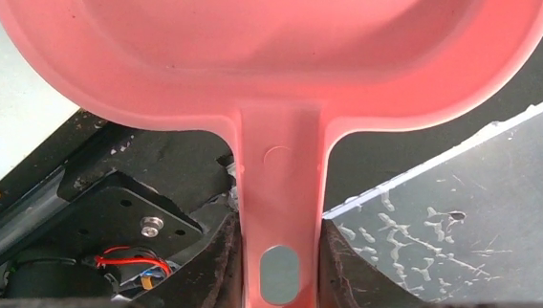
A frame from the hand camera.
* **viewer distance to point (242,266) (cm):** 12.1
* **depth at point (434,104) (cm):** 11.3
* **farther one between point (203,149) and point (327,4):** point (203,149)
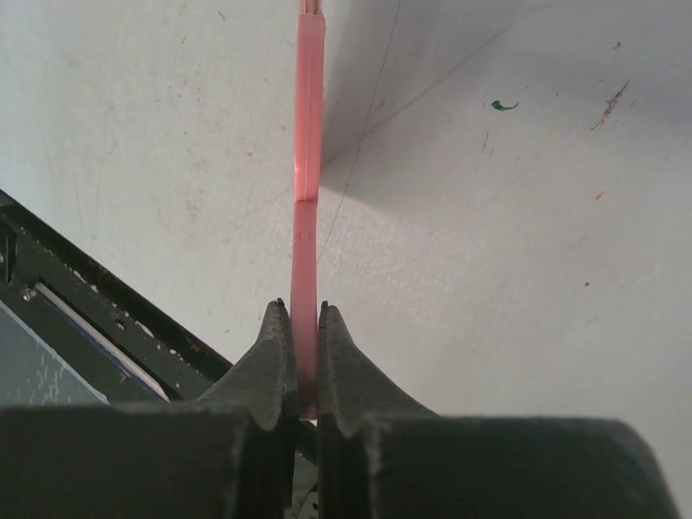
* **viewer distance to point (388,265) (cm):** 28.7
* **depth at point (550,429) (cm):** 3.5
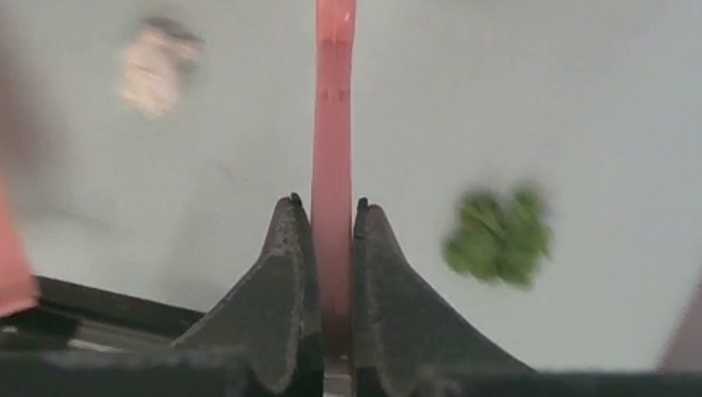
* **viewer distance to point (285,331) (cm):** 8.2
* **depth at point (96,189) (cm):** 34.1
